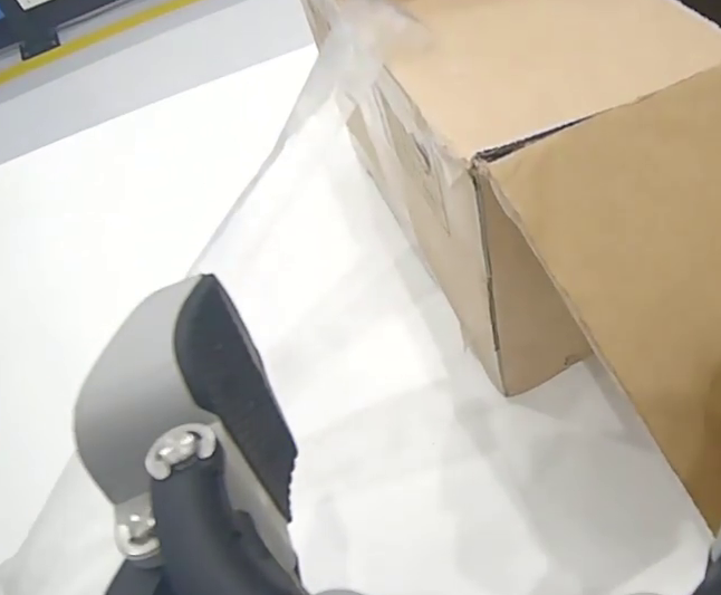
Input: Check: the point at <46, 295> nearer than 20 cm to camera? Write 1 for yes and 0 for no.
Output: 0
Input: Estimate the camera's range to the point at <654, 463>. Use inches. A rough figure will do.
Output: roughly 9 in
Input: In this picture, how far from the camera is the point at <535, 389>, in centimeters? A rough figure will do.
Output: roughly 27 cm
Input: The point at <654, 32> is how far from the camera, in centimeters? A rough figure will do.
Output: roughly 17 cm
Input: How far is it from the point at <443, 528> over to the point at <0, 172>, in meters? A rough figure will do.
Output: roughly 0.47 m
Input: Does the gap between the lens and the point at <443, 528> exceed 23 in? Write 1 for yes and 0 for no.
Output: 0
